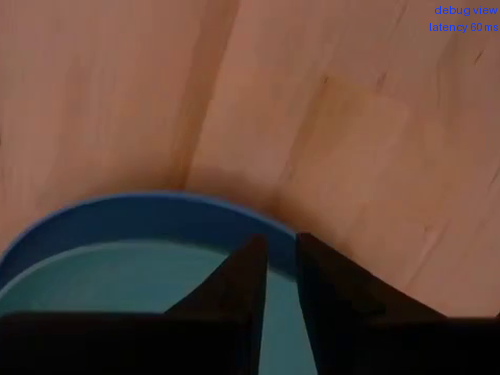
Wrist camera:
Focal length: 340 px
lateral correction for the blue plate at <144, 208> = left
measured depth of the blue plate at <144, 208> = 16.4 centimetres
